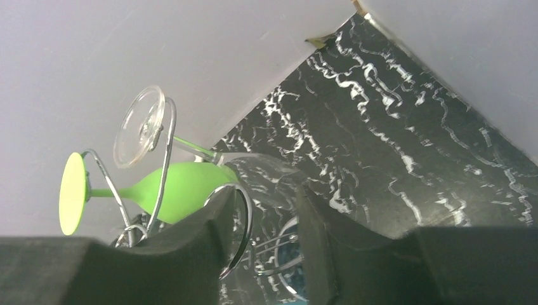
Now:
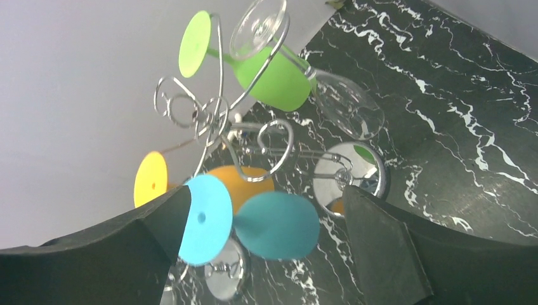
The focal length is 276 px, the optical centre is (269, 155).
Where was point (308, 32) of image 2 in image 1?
[284, 69]
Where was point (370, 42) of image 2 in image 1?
[352, 96]
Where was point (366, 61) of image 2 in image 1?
[347, 119]
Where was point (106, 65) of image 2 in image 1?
[23, 101]
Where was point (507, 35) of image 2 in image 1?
[509, 131]
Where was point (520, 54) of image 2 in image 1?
[519, 152]
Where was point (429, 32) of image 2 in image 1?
[420, 101]
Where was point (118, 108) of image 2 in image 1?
[44, 148]
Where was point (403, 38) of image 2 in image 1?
[390, 101]
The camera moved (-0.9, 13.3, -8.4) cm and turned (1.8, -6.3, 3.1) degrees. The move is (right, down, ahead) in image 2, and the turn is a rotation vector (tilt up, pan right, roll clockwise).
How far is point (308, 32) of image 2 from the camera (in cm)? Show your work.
Same point in image 1: (284, 69)
Lens distortion: small
With the camera's turn undone = (284, 69) rotated by (-1.8, 6.3, -3.1) degrees = (310, 76)
Parallax in y = 76 - 32 = 44 px
Pixels from centre = 76 - 155 = -79 px
Depth = (focal length * move down - pixels from centre * move ahead) / parallax = (276 * 13.3 - (-79) * (-8.4)) / 44 = (3670.8 - 663.6) / 44 = 3007.2 / 44 = 68.3 cm
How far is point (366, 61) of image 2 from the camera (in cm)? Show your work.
Same point in image 1: (347, 119)
Lens distortion: small
With the camera's turn undone = (347, 119) rotated by (-1.8, 6.3, -3.1) degrees = (379, 121)
Parallax in y = 121 - 61 = 60 px
Pixels from centre = 121 - 155 = -34 px
Depth = (focal length * move down - pixels from centre * move ahead) / parallax = (276 * 13.3 - (-34) * (-8.4)) / 60 = (3670.8 - 285.6) / 60 = 3385.2 / 60 = 56.4 cm
